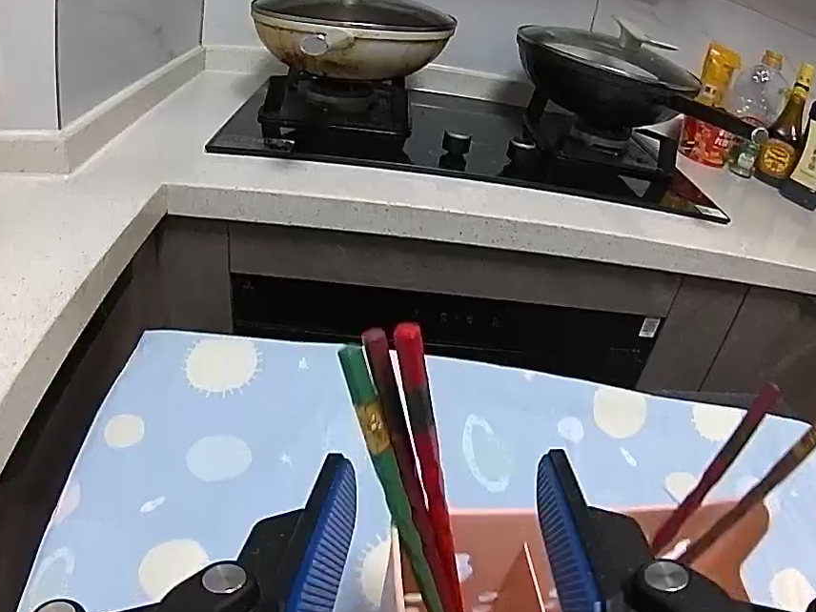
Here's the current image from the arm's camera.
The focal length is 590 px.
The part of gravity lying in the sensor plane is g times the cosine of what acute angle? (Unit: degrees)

34°

